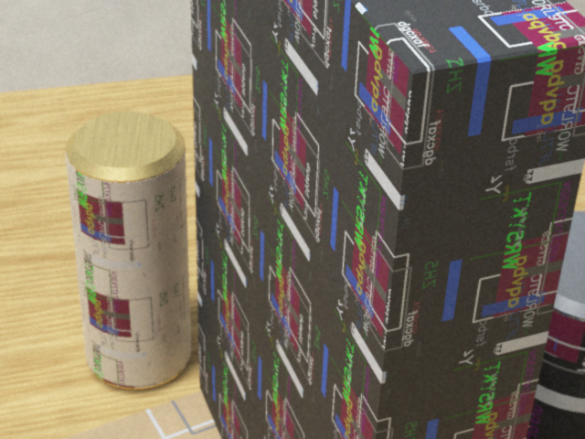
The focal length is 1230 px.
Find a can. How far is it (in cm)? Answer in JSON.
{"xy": [131, 247], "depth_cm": 55.1}
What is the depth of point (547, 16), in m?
0.32
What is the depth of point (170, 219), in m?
0.55
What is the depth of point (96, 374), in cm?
61.0
